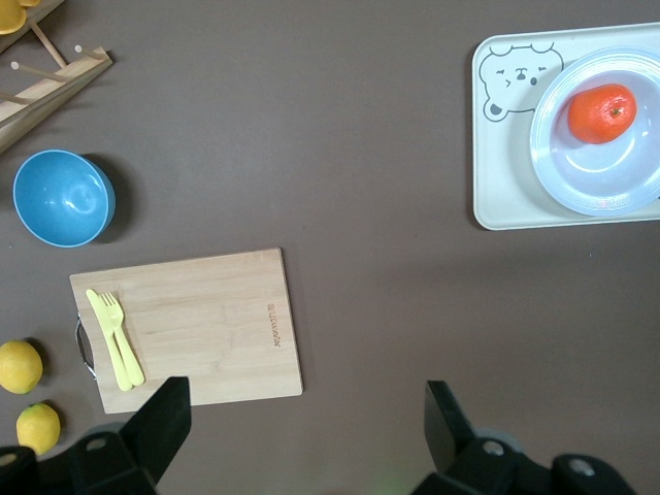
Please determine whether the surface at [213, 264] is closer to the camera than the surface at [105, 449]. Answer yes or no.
no
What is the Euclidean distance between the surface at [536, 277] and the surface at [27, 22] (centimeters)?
80.3cm
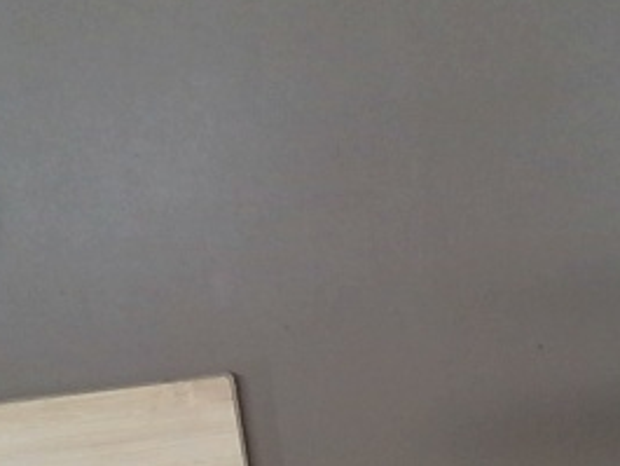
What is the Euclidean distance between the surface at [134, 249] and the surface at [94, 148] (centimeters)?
6.9cm
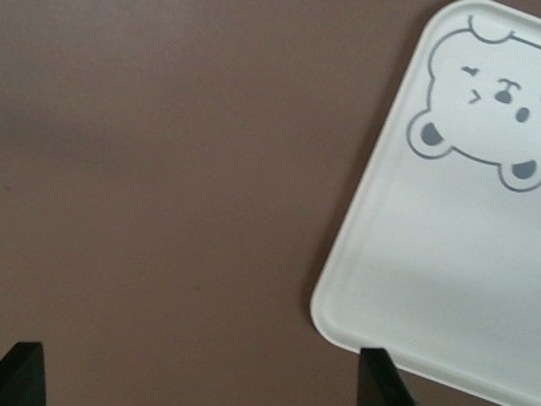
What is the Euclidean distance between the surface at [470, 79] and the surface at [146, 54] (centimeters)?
22.7cm
